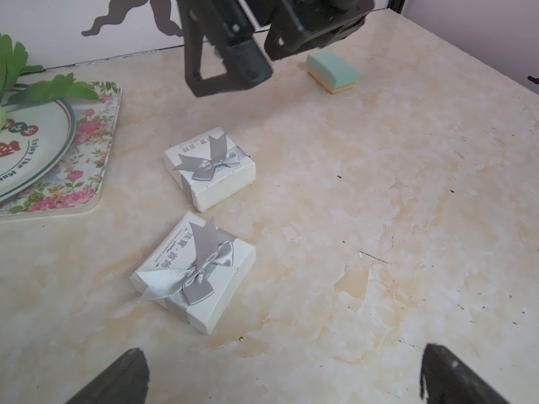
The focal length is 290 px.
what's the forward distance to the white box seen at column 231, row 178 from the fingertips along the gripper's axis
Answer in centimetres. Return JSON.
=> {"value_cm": 22.4}
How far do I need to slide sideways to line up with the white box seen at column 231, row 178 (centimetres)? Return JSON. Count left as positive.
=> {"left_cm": 5.4}
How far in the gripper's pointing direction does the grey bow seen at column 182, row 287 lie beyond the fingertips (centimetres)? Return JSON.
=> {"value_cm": 11.0}
